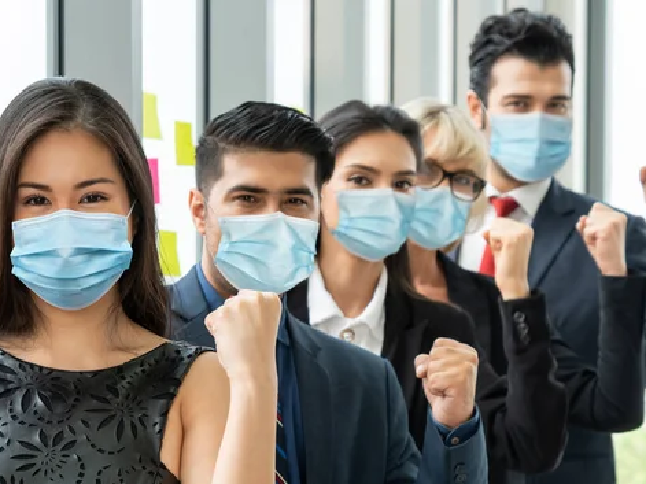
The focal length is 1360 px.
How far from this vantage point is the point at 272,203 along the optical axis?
103 inches

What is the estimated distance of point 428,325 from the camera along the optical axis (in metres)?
3.06

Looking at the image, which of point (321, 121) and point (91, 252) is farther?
point (321, 121)

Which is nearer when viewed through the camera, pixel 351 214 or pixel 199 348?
pixel 199 348

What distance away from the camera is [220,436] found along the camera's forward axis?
80.3 inches

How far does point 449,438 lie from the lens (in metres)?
2.53

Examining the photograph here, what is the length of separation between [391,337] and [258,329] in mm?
1063

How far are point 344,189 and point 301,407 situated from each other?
749 millimetres

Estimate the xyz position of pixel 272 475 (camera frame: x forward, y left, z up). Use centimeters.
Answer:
(197, 7, -34)

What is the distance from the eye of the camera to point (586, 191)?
19.2ft

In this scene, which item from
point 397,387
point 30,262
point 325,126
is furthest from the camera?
point 325,126

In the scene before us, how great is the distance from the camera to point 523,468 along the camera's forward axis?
126 inches

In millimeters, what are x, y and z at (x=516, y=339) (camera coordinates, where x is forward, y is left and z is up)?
(3203, -454, -229)

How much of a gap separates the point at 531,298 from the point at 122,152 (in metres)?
1.39

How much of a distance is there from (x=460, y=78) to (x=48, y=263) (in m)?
3.32

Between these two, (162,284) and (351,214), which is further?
(351,214)

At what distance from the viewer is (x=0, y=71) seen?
2839 mm

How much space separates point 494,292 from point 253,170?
101 centimetres

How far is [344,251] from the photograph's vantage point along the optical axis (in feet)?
10.2

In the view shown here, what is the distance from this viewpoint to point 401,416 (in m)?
2.64

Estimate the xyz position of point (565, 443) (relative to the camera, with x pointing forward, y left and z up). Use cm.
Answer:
(331, -59, -49)

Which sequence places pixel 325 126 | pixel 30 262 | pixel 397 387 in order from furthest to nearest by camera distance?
pixel 325 126 → pixel 397 387 → pixel 30 262

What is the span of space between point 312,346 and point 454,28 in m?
2.92
